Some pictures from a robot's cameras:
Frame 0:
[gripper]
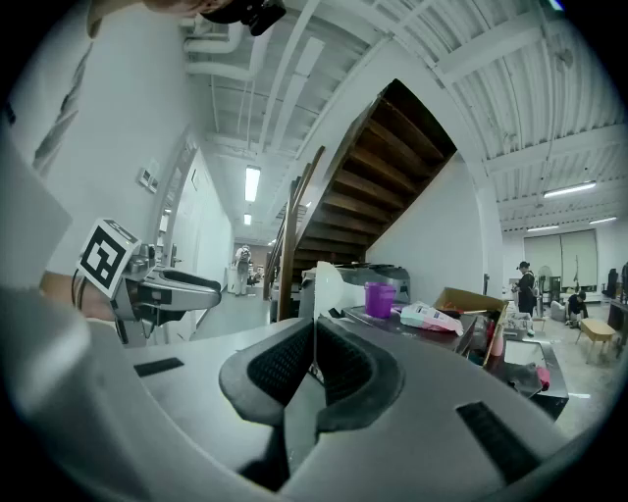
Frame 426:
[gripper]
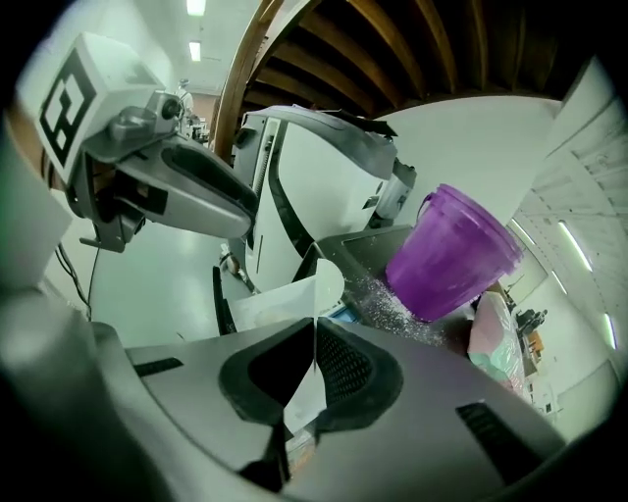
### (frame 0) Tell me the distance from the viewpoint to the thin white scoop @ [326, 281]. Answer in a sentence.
The depth at the thin white scoop @ [326, 281] is 0.13 m.

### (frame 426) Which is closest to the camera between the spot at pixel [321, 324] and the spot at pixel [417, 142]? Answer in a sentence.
Between the spot at pixel [321, 324] and the spot at pixel [417, 142], the one more in the foreground is the spot at pixel [321, 324].

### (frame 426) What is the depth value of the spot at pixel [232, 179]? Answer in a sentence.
The range from the camera to the spot at pixel [232, 179] is 0.13 m.

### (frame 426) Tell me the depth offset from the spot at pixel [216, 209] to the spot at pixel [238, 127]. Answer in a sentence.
The difference in camera distance, the spot at pixel [238, 127] minus the spot at pixel [216, 209], is 0.92 m.

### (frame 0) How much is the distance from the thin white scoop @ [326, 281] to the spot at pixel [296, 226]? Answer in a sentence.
The vector from the thin white scoop @ [326, 281] to the spot at pixel [296, 226] has a length of 2.11 m.

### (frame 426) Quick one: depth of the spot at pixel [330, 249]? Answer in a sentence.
In camera coordinates, the spot at pixel [330, 249] has a depth of 0.24 m.

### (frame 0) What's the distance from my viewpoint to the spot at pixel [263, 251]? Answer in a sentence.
The range from the camera to the spot at pixel [263, 251] is 4.85 m.

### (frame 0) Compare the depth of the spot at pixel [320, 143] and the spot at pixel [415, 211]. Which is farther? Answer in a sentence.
Between the spot at pixel [320, 143] and the spot at pixel [415, 211], the more distant from the lens is the spot at pixel [415, 211].

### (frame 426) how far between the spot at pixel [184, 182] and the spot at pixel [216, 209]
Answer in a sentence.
The distance of the spot at pixel [184, 182] from the spot at pixel [216, 209] is about 0.03 m.

